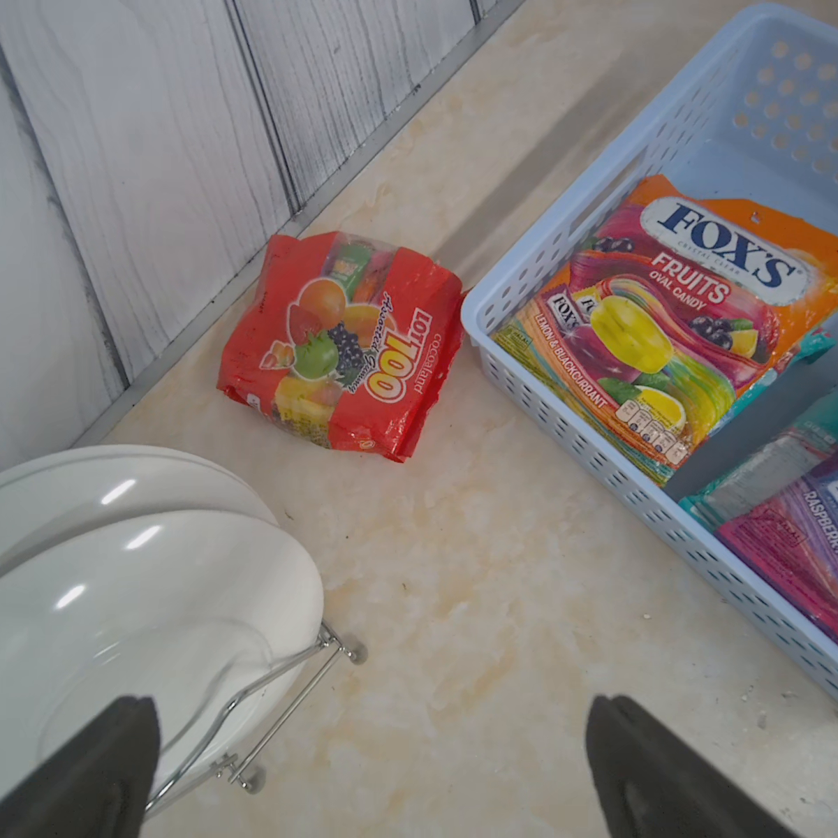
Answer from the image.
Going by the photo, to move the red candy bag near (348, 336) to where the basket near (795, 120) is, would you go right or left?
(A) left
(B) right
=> B
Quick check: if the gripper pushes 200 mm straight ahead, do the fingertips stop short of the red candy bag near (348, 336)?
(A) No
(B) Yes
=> B
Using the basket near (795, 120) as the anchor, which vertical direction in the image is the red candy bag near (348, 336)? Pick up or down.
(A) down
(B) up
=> A
